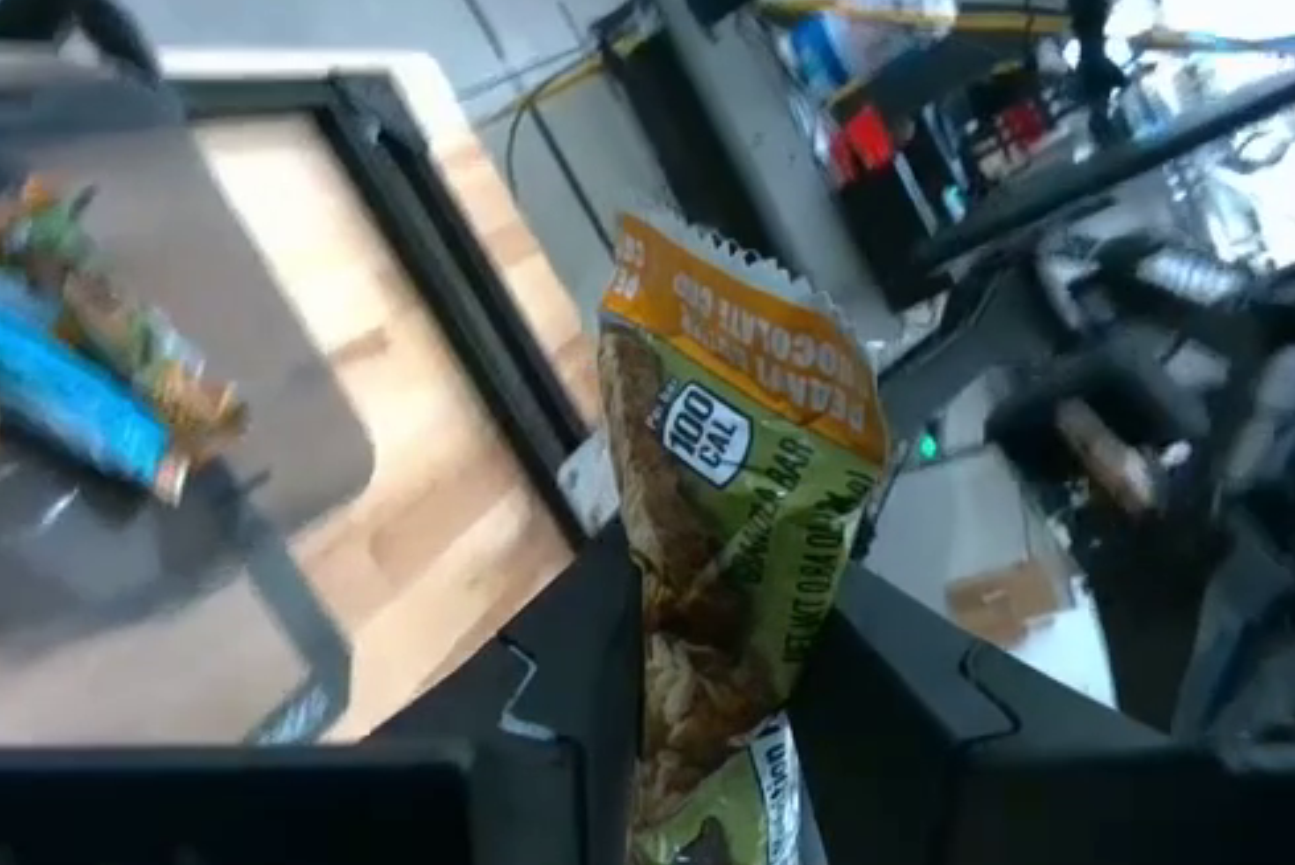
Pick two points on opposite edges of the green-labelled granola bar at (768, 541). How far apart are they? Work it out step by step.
Physical size ≈ 2.3 cm
Edge pixels: (629, 548), (853, 537)
Size in pixels = sqrt((853 - 629)^2 + (548 - 537)^2) = 224 px
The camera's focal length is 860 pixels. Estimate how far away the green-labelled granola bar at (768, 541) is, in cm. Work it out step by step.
Distance = focal length * physical size / size in pixels = 860 * 2.3 / 224 = 8.8 cm
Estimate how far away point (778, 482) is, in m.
0.080
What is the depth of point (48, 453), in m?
0.326
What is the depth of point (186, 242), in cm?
36.7
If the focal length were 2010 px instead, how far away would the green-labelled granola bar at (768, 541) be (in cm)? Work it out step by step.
Distance = focal length * physical size / size in pixels = 2010 * 2.3 / 224 = 20.6 cm
